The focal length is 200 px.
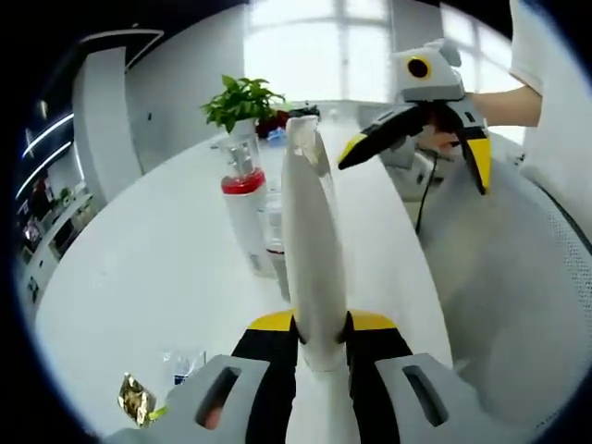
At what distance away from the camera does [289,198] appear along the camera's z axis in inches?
2.67

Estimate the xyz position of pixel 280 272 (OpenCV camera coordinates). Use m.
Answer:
(-0.032, 0.040, 0.175)

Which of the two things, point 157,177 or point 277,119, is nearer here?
point 157,177

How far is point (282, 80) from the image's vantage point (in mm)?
1729

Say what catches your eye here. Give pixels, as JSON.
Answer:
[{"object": "thin black cable", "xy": [423, 198]}]

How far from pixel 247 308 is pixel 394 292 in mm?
174

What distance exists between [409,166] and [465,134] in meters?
1.496

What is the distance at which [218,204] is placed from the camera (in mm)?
393

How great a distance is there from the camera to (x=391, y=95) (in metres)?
1.737

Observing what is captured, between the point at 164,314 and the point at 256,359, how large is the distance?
0.225 meters

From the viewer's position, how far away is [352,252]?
0.883ft

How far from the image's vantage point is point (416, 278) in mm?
226

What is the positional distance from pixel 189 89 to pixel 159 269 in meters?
2.702

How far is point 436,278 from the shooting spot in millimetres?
231

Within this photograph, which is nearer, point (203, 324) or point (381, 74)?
point (203, 324)

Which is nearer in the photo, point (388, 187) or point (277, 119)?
point (388, 187)

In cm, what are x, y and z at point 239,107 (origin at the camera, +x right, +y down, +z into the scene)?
(-32.0, -50.3, 66.0)

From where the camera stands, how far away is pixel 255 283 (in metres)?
0.232
